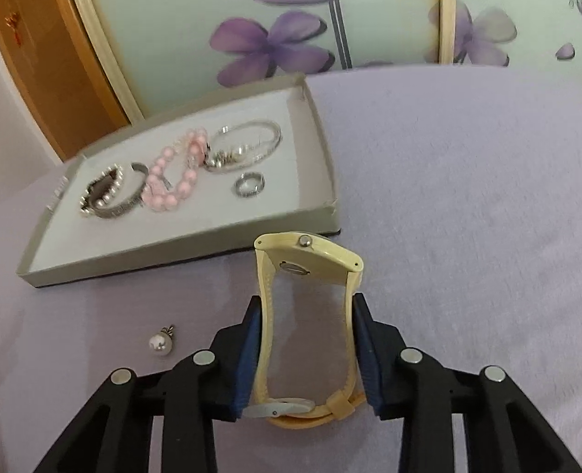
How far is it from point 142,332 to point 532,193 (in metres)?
0.278

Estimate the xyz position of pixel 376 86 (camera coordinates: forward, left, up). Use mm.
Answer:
(269, -91, 163)

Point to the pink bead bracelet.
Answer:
(172,176)

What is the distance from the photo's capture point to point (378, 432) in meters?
0.097

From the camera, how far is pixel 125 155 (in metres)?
0.280

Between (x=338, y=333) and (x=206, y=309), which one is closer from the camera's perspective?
(x=338, y=333)

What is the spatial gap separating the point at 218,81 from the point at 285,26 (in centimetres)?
20.9

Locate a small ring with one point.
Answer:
(250, 185)

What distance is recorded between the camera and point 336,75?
303 mm

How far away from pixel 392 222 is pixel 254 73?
0.600m

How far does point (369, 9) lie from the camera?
471mm

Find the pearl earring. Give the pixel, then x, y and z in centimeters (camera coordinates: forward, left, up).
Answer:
(161, 341), at (13.6, 7.1, -5.7)

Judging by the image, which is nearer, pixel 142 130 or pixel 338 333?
pixel 338 333

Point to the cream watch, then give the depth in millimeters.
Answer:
(309,296), 145 millimeters

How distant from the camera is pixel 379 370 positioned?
74 mm

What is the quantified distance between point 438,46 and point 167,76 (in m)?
0.686

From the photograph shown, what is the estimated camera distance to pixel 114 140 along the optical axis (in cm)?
29.0

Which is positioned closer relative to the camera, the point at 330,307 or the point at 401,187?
the point at 330,307

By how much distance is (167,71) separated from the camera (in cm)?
56.3

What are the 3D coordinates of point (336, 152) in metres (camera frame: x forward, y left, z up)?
(0.210, -0.034, 0.064)

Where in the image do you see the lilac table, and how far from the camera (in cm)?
[494, 254], 13.2 cm

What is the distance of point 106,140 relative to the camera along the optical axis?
28.9 centimetres
